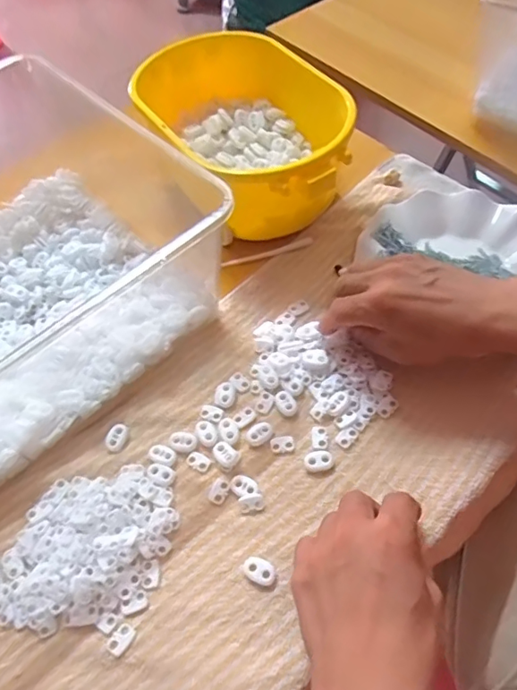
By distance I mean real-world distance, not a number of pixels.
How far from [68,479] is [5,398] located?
8.3 cm

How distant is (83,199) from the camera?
1.736ft

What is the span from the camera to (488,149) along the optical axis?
58.9 cm

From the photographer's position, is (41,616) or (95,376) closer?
(41,616)

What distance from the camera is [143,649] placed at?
1.120ft

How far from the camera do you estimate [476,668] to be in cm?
42.1

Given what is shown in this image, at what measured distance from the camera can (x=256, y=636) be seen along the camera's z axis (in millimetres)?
341

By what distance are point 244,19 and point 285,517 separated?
1383 mm

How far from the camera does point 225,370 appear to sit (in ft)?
1.48

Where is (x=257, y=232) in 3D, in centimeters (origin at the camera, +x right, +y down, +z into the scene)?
(-0.1, -10.9, 50.3)

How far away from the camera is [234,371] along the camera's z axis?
450 mm

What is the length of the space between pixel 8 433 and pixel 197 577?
0.569 feet

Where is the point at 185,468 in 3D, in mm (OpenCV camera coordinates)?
(-56, 96, 403)

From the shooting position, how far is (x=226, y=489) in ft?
1.29

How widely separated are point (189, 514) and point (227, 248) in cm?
26.3

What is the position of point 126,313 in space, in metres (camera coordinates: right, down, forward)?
(-0.116, -0.027, 0.456)

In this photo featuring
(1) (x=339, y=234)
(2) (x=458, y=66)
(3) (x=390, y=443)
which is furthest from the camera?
(2) (x=458, y=66)

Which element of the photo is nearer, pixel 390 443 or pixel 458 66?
pixel 390 443

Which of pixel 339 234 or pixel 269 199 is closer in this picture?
pixel 269 199

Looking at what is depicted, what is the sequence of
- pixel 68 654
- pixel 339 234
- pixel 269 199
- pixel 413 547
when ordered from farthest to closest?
pixel 339 234 → pixel 269 199 → pixel 68 654 → pixel 413 547

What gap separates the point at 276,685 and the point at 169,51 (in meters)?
0.57

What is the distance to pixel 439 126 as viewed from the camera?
0.62 metres

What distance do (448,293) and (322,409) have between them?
5.21 inches
